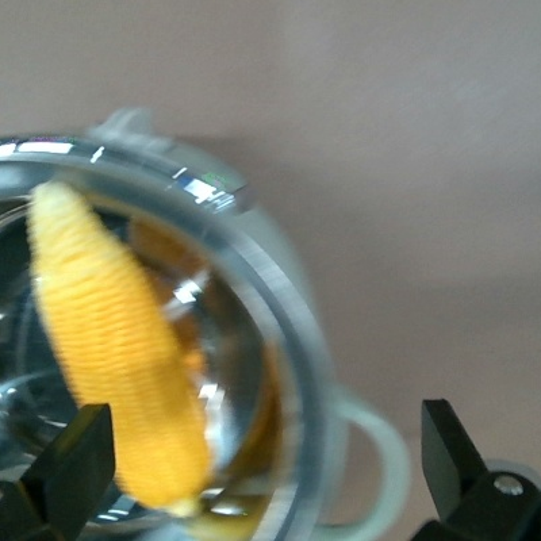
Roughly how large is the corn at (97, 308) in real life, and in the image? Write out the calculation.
True size ≈ 14.7 cm
Edges: (43, 186), (187, 507)
Size in pixels = √((187 − 43)² + (507 − 186)²) = 352 px
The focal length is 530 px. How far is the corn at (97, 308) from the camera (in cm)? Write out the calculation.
Distance = focal length × true size / size in pixels = 530 × 14.7 / 352 = 22.1 cm
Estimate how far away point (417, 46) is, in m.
0.33
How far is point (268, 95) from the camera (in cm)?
32.3
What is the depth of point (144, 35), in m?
0.31
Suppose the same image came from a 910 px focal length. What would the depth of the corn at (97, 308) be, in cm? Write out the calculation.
Distance = focal length × true size / size in pixels = 910 × 14.7 / 352 = 38.0 cm
